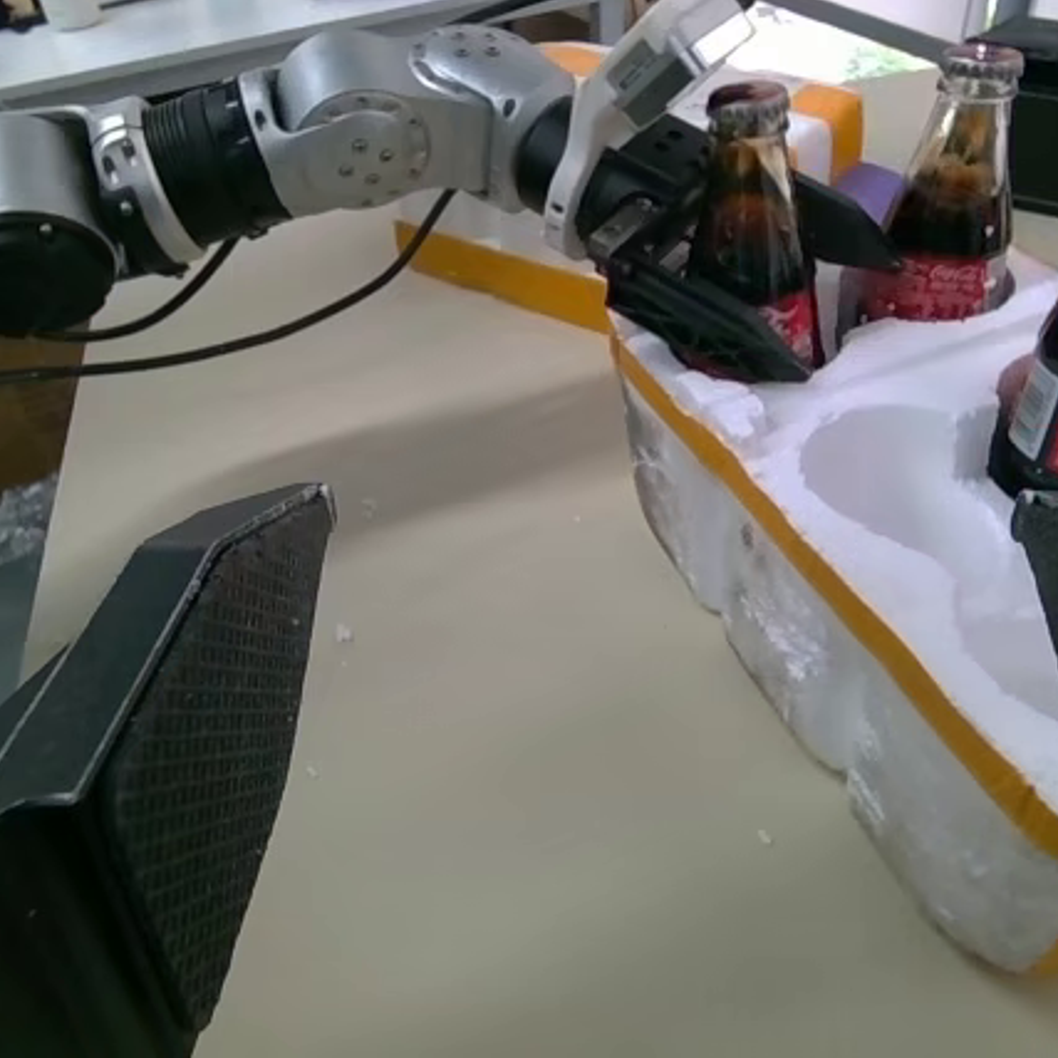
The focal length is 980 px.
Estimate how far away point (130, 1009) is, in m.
0.063
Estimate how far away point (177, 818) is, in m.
0.065
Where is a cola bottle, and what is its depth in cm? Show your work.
Location: (747, 251)
Opposite edges: (695, 233), (796, 222)
Span in pixels = √((796 - 695)² + (233 - 222)²) = 102 px
Real span ≈ 3.5 cm
Distance from the camera = focal length × real span / span in pixels = 980 × 3.5 / 102 = 33.6 cm
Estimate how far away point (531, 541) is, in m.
0.443
